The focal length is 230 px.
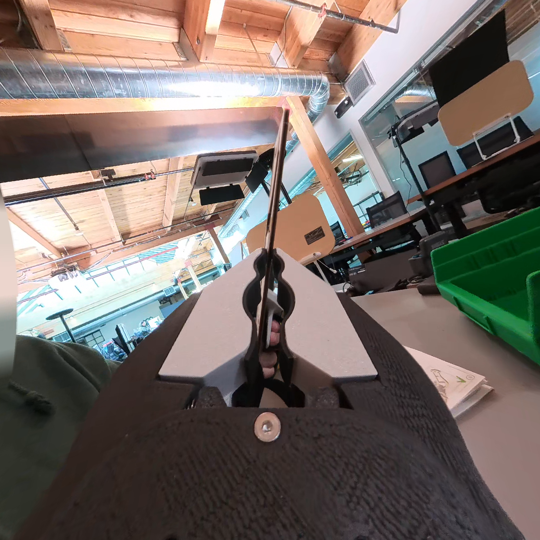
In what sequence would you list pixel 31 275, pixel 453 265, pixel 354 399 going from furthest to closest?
1. pixel 31 275
2. pixel 453 265
3. pixel 354 399

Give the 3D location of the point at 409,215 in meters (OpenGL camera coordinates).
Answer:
(1.045, 0.408, -1.699)

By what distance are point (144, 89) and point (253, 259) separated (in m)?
2.471

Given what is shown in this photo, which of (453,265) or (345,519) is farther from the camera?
(453,265)

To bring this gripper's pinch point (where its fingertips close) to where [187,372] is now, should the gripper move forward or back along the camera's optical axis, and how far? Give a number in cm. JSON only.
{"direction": "back", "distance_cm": 8.8}

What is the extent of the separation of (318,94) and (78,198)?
4177mm

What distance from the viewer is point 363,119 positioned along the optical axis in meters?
3.724

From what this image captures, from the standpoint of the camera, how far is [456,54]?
3.520 ft

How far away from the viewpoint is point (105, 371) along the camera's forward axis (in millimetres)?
348

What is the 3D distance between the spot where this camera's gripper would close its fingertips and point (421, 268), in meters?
0.543

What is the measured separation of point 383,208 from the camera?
2618 millimetres

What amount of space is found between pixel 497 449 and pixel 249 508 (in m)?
0.230

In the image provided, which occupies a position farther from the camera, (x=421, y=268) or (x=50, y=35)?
(x=50, y=35)

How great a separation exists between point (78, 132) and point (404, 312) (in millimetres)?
2805

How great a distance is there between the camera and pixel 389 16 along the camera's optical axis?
9.541 ft

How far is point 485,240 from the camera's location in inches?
13.22

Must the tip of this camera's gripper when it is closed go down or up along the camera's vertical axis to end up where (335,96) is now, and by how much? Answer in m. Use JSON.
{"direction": "up", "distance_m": 2.758}

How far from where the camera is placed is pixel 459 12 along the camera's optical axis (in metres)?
2.511

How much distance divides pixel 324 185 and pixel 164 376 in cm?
344.1

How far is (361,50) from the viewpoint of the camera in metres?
3.286

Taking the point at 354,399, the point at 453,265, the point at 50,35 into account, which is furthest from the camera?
the point at 50,35

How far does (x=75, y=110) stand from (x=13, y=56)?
607mm

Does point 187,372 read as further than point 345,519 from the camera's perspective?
Yes

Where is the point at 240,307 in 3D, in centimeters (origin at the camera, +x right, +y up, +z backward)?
(-1.1, -1.5, -8.8)

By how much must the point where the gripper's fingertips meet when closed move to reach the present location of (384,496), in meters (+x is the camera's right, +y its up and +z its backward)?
(0.021, -0.054, 0.113)

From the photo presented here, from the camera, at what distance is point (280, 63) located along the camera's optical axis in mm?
2981

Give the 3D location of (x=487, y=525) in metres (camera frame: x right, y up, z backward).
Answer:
(0.038, -0.045, -0.040)
